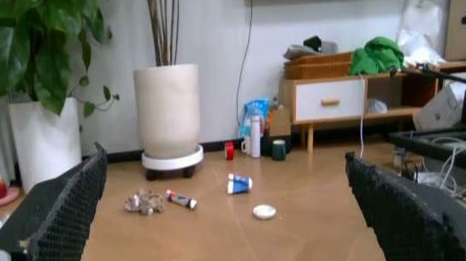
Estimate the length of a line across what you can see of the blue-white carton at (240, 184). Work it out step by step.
Real span ≈ 12.4 cm
Edge pixels: (227, 184), (252, 184)
Span in pixels = 252 − 227 = 25 px
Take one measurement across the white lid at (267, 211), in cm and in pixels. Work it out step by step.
Real span ≈ 9.8 cm
Edge pixels: (252, 211), (276, 211)
Span in pixels = 276 − 252 = 24 px
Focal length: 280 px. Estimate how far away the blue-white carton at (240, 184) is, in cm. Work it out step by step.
Distance = focal length × real span / span in pixels = 280 × 12.4 / 25 = 138.9 cm
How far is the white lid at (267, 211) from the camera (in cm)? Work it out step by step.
Distance = focal length × real span / span in pixels = 280 × 9.8 / 24 = 114.3 cm
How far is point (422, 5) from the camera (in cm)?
207.7
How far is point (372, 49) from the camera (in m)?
1.939
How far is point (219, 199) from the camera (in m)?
1.368
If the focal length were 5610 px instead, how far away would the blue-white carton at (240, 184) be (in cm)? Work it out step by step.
Distance = focal length × real span / span in pixels = 5610 × 12.4 / 25 = 2782.6 cm
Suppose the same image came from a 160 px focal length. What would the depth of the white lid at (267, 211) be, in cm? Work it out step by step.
Distance = focal length × real span / span in pixels = 160 × 9.8 / 24 = 65.3 cm
